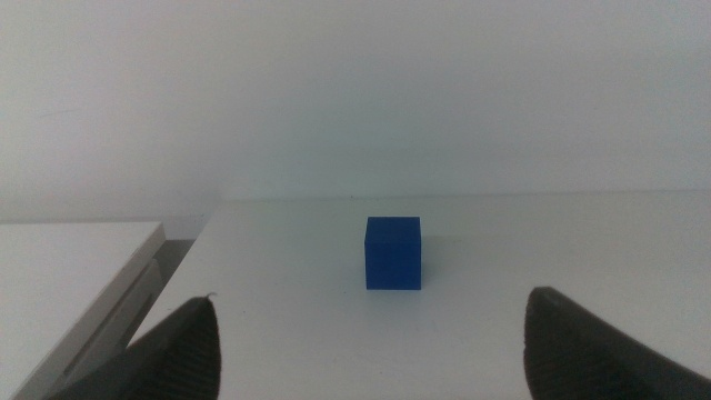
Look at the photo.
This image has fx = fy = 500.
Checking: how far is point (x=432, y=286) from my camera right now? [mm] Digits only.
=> 458
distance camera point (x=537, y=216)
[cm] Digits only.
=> 57.5
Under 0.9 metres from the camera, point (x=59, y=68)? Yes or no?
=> Yes
